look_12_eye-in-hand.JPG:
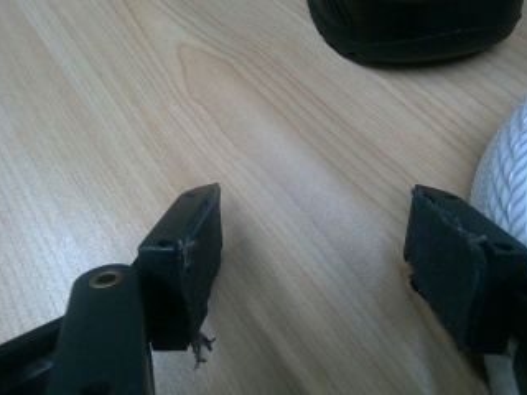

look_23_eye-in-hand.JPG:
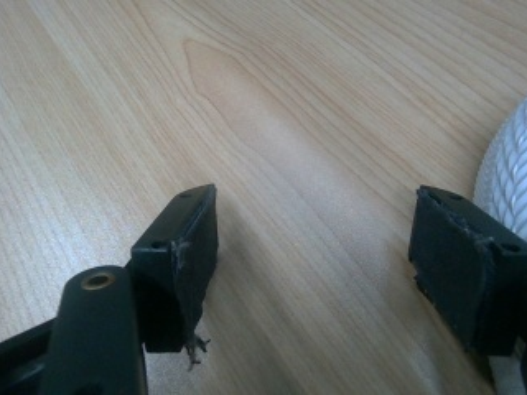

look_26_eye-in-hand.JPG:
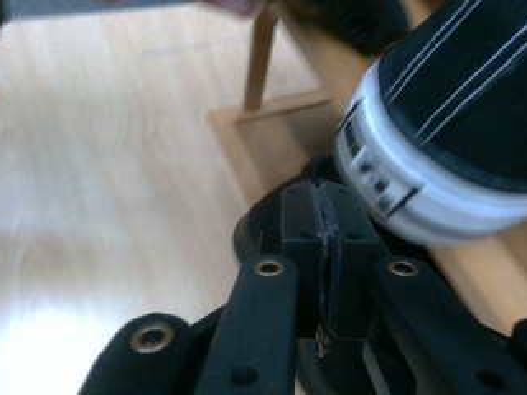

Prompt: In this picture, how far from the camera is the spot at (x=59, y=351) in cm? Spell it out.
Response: Twenty-five centimetres.

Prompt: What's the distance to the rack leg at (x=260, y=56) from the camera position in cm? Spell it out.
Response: Thirty-two centimetres.

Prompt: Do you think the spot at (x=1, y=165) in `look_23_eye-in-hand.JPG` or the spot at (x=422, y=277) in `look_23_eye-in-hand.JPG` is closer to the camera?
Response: The spot at (x=422, y=277) in `look_23_eye-in-hand.JPG`.

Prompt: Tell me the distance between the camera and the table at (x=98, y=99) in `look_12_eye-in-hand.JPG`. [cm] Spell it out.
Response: Fourteen centimetres.

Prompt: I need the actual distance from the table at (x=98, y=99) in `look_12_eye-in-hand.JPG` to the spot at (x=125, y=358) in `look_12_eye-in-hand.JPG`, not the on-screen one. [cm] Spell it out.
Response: Twelve centimetres.

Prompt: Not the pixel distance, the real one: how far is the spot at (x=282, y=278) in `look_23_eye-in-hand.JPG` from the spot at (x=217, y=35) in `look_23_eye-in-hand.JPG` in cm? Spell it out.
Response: Eleven centimetres.

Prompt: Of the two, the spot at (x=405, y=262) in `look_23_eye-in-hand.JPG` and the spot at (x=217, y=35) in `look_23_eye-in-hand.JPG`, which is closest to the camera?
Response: The spot at (x=405, y=262) in `look_23_eye-in-hand.JPG`.

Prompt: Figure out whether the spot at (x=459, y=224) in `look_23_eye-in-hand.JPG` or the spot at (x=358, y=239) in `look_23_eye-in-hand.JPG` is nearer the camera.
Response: The spot at (x=459, y=224) in `look_23_eye-in-hand.JPG`.

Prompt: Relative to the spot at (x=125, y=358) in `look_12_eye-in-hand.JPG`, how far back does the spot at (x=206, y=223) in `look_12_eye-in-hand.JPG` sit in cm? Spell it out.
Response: Three centimetres.

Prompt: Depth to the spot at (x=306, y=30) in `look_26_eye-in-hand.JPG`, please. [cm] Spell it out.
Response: Seventeen centimetres.

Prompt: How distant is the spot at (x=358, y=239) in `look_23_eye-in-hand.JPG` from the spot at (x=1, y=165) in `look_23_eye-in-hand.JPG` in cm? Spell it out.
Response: Thirteen centimetres.

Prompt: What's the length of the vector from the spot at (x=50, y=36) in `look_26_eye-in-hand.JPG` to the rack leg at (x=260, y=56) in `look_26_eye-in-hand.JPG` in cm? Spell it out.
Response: Twenty-five centimetres.

